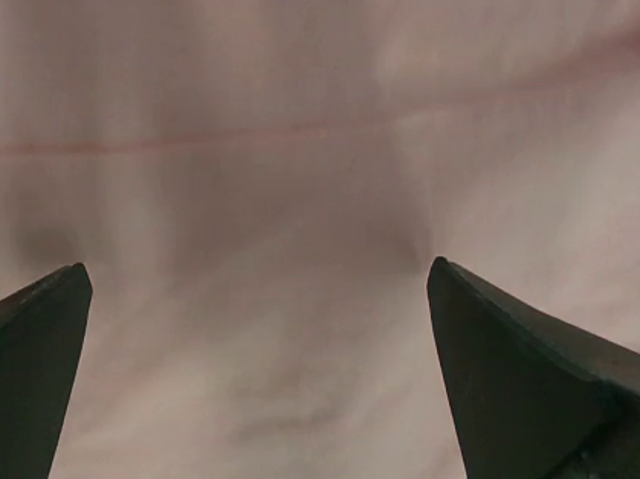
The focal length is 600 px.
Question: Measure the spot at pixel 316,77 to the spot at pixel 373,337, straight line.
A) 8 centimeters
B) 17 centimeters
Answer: A

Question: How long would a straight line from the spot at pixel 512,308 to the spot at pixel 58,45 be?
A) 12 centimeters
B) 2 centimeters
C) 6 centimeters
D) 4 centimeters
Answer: A

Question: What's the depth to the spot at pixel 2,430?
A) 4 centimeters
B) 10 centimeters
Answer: B

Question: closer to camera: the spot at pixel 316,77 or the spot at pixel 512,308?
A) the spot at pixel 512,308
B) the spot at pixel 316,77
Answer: A

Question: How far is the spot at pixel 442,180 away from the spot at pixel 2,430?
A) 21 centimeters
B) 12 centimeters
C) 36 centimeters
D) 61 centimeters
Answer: B

